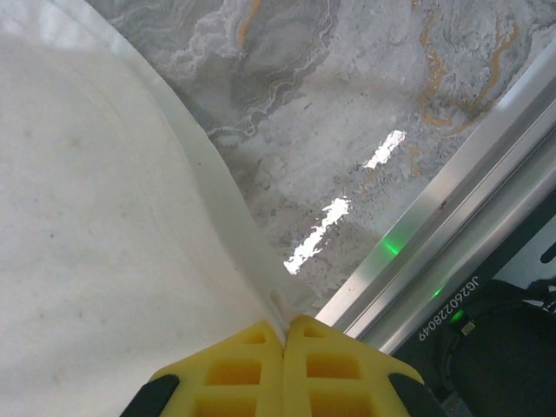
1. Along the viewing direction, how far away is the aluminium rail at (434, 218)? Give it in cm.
Along the camera's viewing axis, the aluminium rail at (434, 218) is 18 cm out.
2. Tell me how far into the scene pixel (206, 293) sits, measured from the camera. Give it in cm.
The range from the camera to pixel (206, 293) is 16 cm.
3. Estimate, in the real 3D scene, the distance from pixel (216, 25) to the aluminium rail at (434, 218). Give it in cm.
In the real scene, pixel (216, 25) and the aluminium rail at (434, 218) are separated by 14 cm, point to point.
